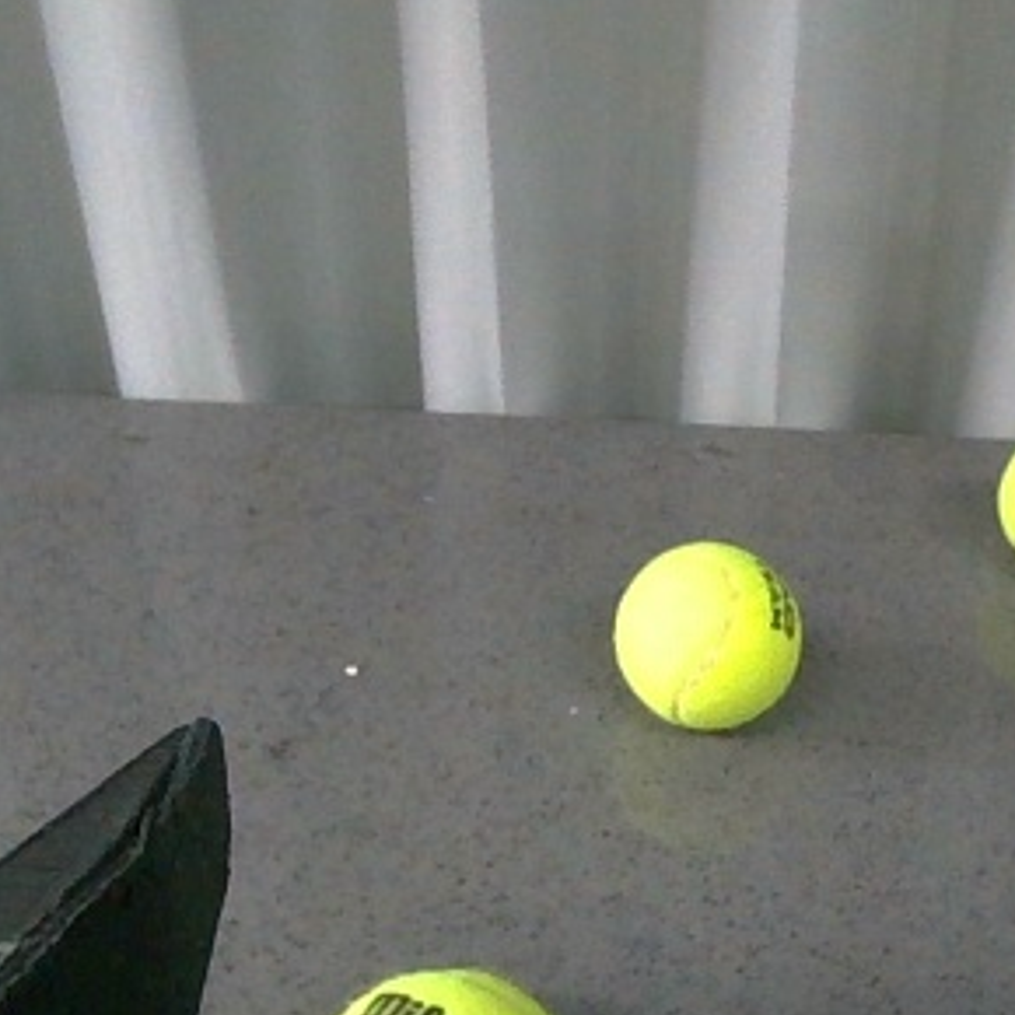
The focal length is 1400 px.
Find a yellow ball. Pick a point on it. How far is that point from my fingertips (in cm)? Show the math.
Where the fingertips would meet: at (782, 783), depth ≈ 10.2 cm
Yellow ball: at (705, 617), depth ≈ 48.2 cm
Ahead = object depth - fingertip depth = 48.2 - 10.2 = 38.0 cm
Right of the fingertips ≈ 0.7 cm
Down from the fingertips ≈ 2.3 cm
Distance = √(ahead² + right² + down²) = √(38.0² + 0.7² + 2.3²) = 38.1 cm
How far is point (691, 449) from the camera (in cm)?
68.7
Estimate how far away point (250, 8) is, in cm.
61.8
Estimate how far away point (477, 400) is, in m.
0.709
